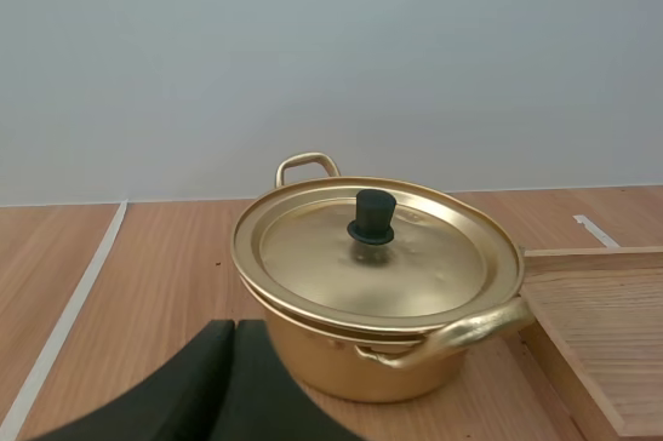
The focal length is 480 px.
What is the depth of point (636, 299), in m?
0.335
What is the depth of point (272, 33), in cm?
42.0
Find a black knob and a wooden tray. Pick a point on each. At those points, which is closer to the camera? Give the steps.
Black knob: pixel (371, 229), depth ≈ 27.7 cm
Wooden tray: pixel (598, 299), depth ≈ 33.6 cm
Comparison: 27.7 < 33.6
Closer to the camera: black knob
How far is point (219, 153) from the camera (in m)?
0.476
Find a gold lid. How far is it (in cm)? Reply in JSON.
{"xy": [450, 265], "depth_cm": 26.8}
